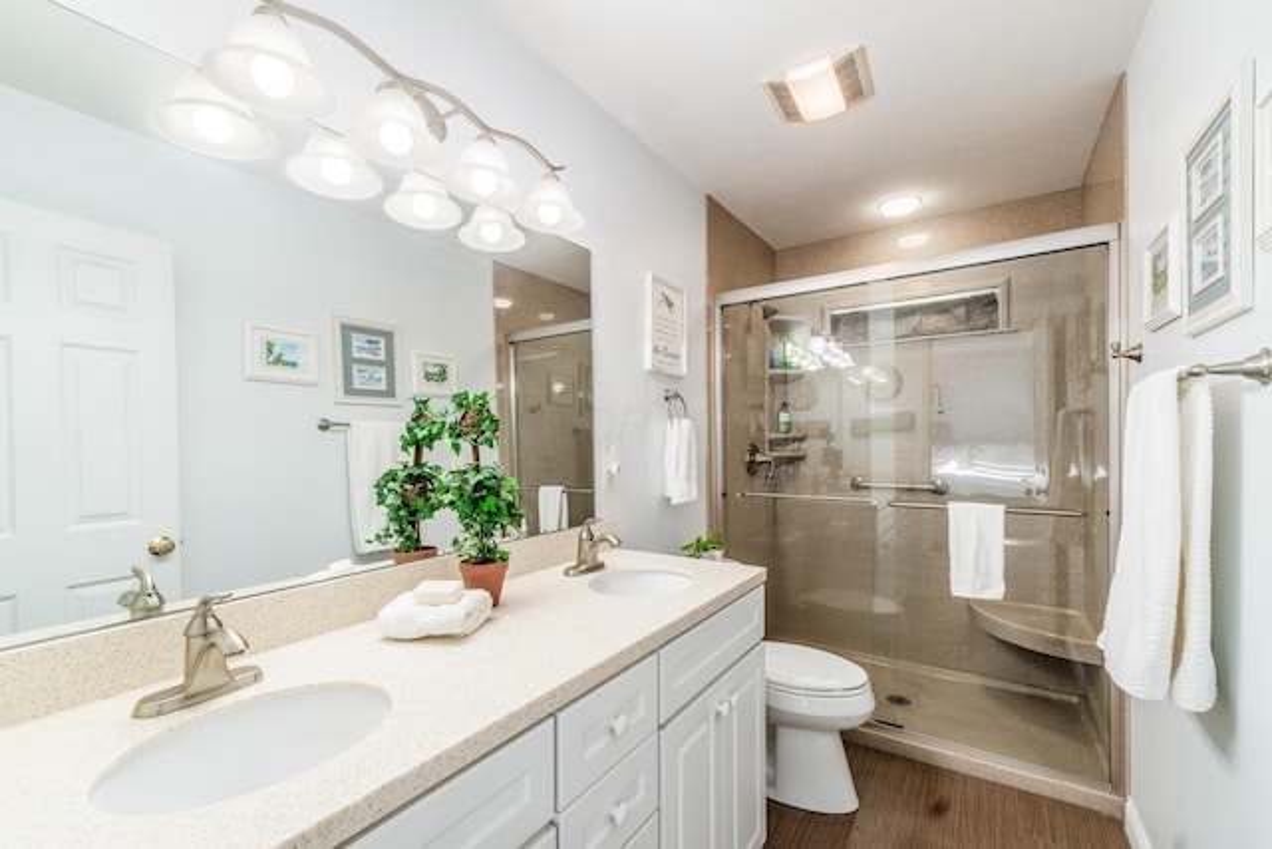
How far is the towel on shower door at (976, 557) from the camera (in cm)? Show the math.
Opposite edges: (976, 502), (976, 599)
Actual size ≈ 38.7 cm
Apparent size = 599 - 502 = 97 px
Focal length ≈ 530 px
Distance = focal length * actual size / apparent size = 530 * 38.7 / 97 = 211.5 cm
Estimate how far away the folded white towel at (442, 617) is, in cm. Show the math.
Opposite edges: (377, 617), (492, 614)
Actual size ≈ 21.4 cm
Apparent size = sqrt((492 - 377)^2 + (617 - 614)^2) = 115 px
Distance = focal length * actual size / apparent size = 530 * 21.4 / 115 = 98.6 cm
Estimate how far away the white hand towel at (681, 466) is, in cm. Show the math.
Opposite edges: (679, 417), (681, 504)
Actual size ≈ 36.0 cm
Apparent size = sqrt((681 - 679)^2 + (504 - 417)^2) = 87 px
Distance = focal length * actual size / apparent size = 530 * 36.0 / 87 = 219.3 cm
